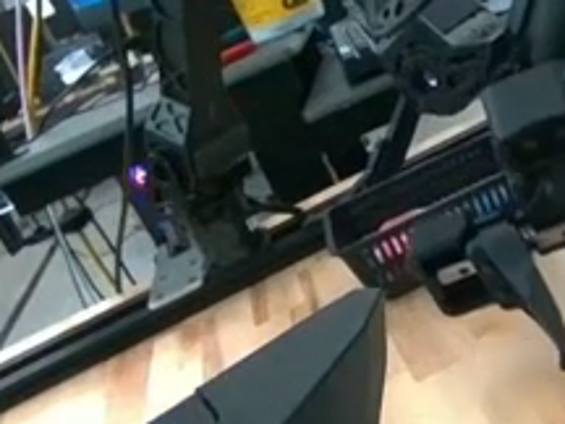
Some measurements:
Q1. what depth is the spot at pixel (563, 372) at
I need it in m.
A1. That's 0.415 m.

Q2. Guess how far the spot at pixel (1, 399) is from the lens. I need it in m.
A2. It's roughly 0.776 m from the lens.

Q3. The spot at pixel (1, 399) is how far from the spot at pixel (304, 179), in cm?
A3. About 44.3 cm.

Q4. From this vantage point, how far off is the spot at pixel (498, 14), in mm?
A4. The spot at pixel (498, 14) sits about 519 mm away.

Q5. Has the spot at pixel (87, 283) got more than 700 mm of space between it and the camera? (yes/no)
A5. Yes

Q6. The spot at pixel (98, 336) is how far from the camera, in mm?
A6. The spot at pixel (98, 336) sits about 785 mm away.

